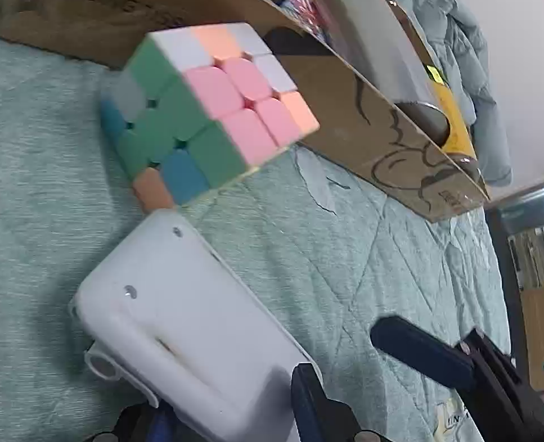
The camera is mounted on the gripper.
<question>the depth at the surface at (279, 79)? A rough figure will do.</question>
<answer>14 centimetres</answer>
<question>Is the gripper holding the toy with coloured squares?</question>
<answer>No, it isn't holding it.</answer>
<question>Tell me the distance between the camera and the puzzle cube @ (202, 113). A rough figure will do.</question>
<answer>11 centimetres</answer>
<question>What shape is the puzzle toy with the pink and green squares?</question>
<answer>It is a cube.</answer>
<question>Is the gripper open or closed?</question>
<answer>The gripper looks open, with a gap between its black fingers.</answer>
